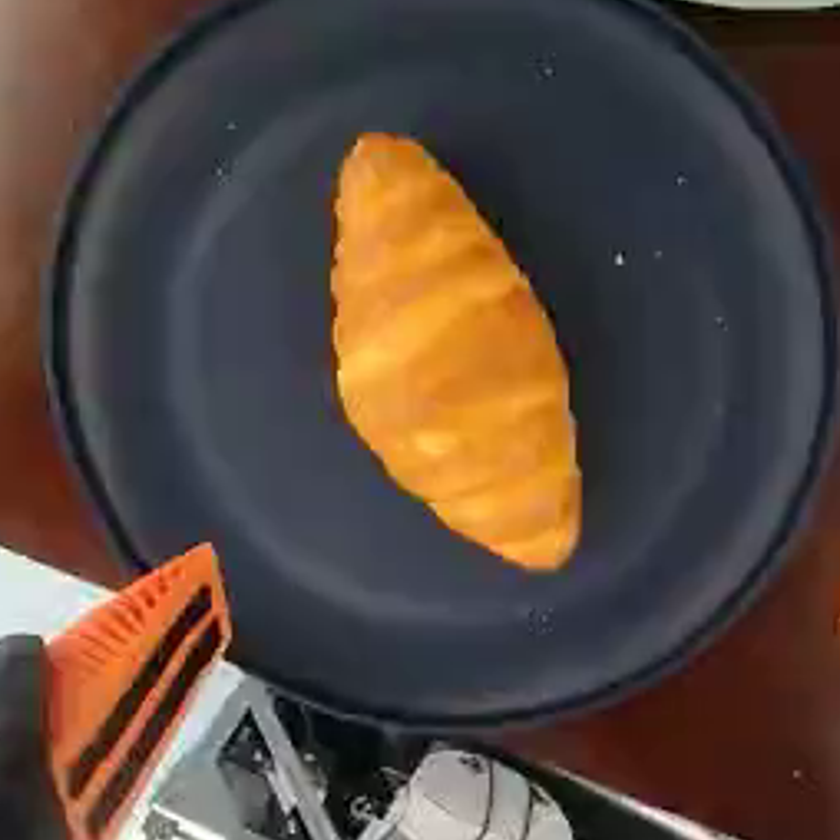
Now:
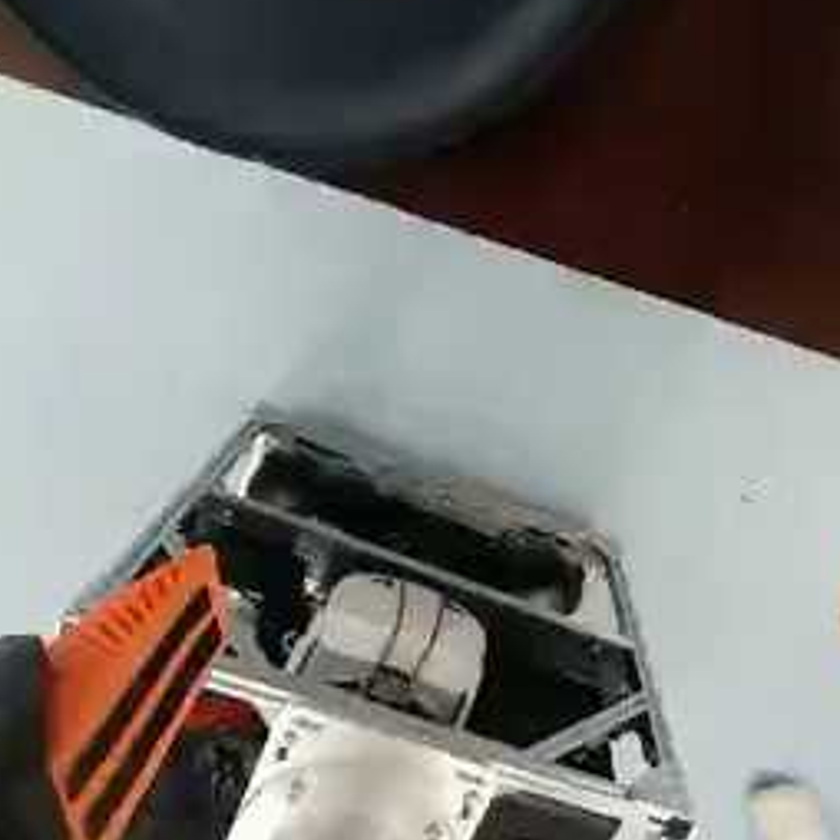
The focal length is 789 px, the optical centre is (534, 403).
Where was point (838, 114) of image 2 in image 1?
out of view
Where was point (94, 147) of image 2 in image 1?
hidden
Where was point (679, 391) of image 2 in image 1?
hidden
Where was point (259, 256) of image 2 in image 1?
hidden
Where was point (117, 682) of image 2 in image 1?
on the gripper
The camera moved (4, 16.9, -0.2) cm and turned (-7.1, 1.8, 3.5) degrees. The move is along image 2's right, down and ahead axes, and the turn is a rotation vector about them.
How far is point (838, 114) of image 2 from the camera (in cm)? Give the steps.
Same point in image 1: out of view, so can't triangulate
Depth ≈ 29.6 cm
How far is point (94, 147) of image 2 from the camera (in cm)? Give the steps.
Same point in image 1: hidden, so can't triangulate
Depth ≈ 91.9 cm
